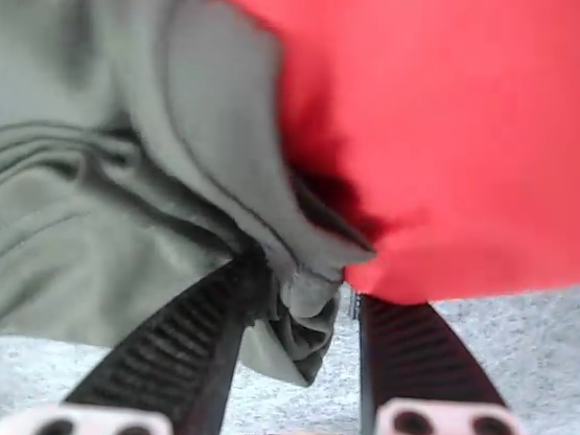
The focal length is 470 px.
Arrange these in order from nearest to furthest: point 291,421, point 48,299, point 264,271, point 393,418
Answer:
point 393,418
point 264,271
point 48,299
point 291,421

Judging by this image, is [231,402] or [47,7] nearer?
[47,7]

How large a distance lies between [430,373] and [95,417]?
58 mm

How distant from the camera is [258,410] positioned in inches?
9.36

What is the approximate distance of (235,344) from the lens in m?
0.109

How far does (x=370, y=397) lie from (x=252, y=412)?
0.171m

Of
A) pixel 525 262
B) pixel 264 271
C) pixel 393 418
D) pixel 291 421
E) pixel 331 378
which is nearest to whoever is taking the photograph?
pixel 393 418

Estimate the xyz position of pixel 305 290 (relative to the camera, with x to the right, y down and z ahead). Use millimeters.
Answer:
(4, 18, 116)

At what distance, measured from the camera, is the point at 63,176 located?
0.115 m

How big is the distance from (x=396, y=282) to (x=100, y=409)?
63 millimetres

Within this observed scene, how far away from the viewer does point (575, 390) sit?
8.17 inches

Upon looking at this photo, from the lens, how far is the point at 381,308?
0.351 feet

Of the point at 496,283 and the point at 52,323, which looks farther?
the point at 52,323

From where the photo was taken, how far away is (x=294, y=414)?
9.45 inches

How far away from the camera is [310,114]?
0.088m

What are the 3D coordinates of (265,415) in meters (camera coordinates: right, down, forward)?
(-0.012, 0.099, 0.243)

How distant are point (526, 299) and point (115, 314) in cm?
13.4

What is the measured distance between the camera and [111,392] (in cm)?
8.4

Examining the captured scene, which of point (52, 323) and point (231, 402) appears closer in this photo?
point (52, 323)

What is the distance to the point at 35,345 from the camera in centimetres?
20.1

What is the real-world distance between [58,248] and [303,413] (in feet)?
0.503

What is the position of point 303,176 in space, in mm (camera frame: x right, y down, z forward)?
(3, -8, 97)
